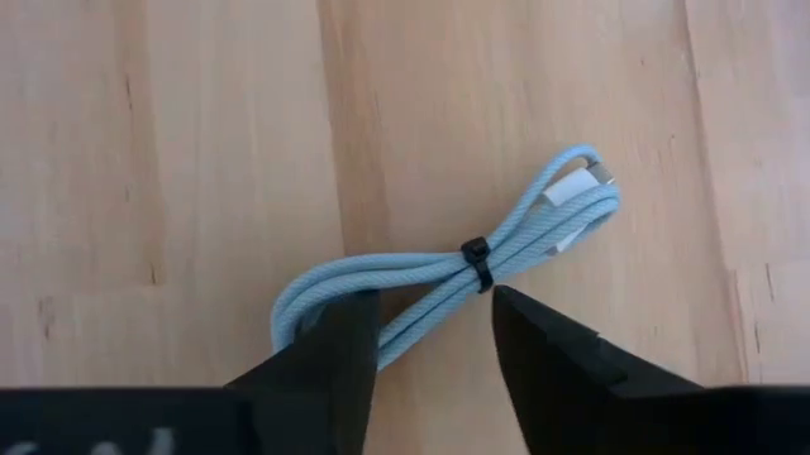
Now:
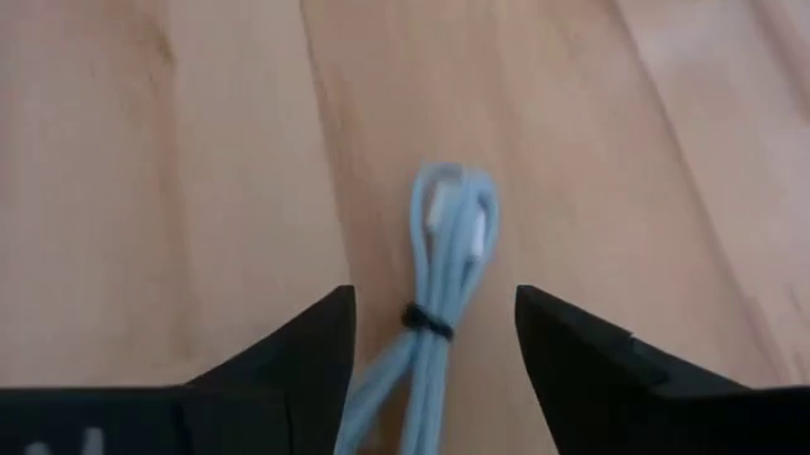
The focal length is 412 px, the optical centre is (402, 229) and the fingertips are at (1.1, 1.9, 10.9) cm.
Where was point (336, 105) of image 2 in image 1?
[340, 25]
